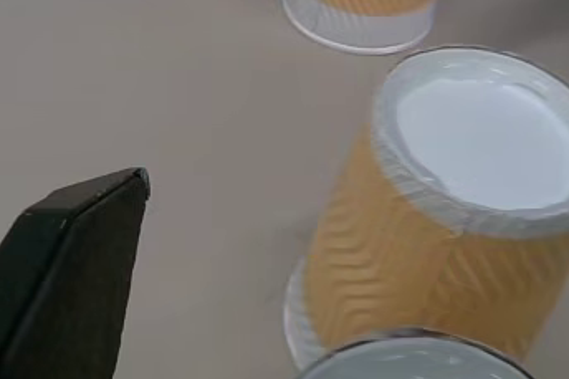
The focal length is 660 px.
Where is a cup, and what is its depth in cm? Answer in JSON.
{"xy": [462, 207], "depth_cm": 13.1}
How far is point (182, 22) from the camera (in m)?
0.286
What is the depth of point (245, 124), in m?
0.247
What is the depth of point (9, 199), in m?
0.209
